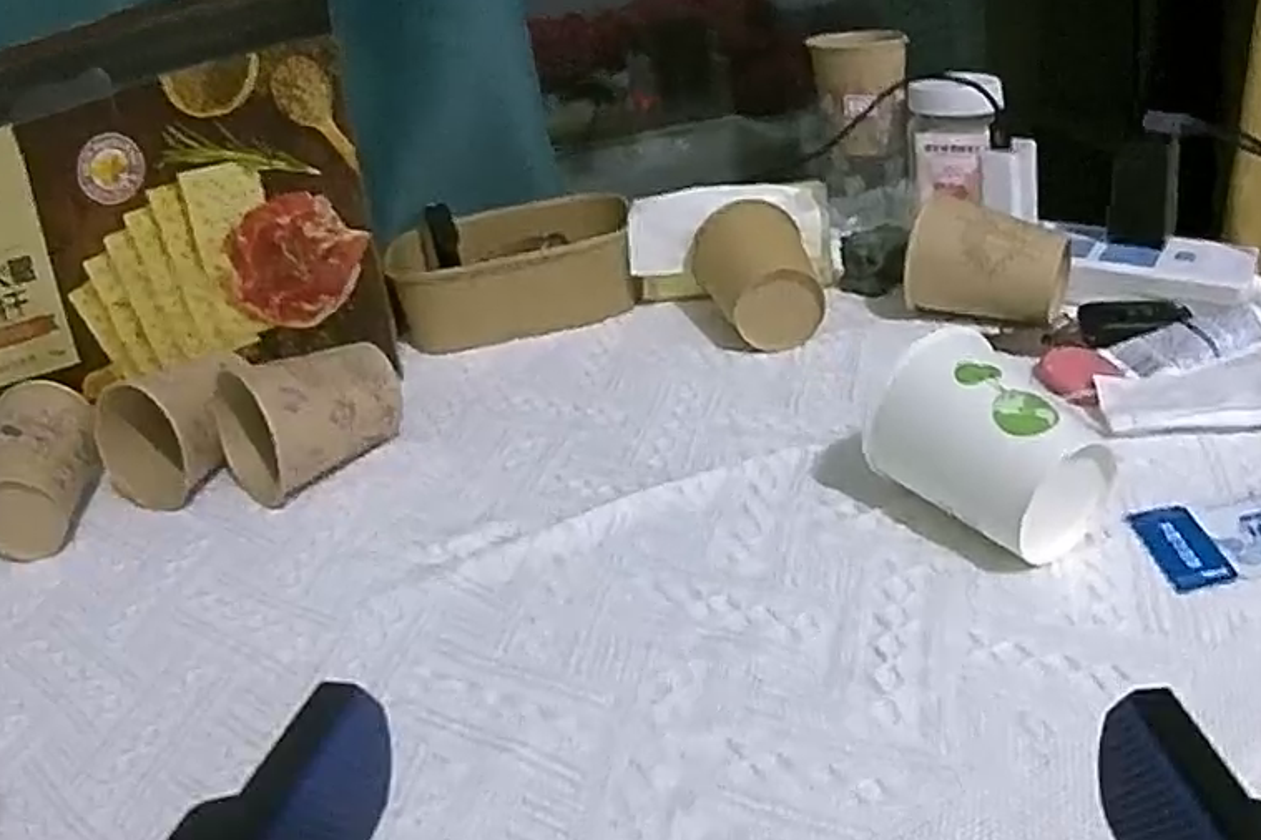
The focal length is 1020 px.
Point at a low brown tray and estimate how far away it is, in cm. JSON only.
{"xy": [517, 276], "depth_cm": 62.2}
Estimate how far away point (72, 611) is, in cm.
40.6
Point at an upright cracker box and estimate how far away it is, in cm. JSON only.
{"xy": [127, 234], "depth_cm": 50.5}
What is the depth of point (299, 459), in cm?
46.8
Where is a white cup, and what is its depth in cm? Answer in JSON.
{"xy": [982, 450], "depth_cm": 36.9}
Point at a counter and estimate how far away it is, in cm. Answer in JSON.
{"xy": [725, 633], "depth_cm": 36.8}
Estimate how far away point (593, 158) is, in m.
1.10
